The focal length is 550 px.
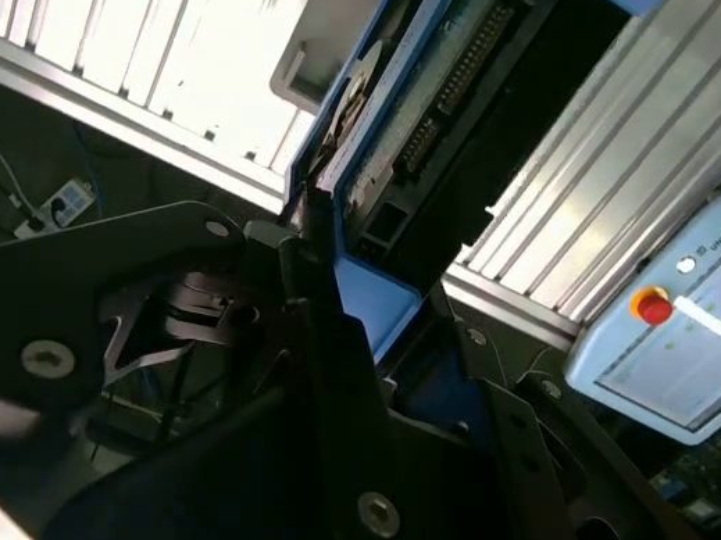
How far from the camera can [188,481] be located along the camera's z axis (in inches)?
2.49

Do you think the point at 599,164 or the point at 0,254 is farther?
the point at 599,164

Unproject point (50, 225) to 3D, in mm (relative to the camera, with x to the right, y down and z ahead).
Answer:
(-782, -113, 1343)

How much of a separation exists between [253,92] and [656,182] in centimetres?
38.0

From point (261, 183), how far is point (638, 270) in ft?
1.272

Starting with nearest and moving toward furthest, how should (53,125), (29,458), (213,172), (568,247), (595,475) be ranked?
(29,458) < (595,475) < (213,172) < (568,247) < (53,125)

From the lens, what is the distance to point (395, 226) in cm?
11.6

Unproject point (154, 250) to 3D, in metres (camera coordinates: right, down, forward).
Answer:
(-0.035, -0.003, 0.092)

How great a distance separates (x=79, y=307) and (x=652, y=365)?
641 millimetres

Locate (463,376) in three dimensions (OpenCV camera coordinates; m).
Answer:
(0.020, 0.021, 0.110)

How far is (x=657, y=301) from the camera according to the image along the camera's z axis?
1.774ft

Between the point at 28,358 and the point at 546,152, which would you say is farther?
the point at 546,152

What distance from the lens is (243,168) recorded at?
0.495 m

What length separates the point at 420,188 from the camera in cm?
11.2

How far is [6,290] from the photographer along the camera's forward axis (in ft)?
0.226

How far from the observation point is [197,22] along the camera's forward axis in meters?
0.435

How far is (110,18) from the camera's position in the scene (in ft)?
1.401

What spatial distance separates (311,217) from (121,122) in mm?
406

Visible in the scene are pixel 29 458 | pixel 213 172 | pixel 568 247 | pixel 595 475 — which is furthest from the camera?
pixel 568 247

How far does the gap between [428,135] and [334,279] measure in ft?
0.111

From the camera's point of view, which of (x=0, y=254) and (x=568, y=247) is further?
(x=568, y=247)

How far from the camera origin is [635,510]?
9.5 centimetres
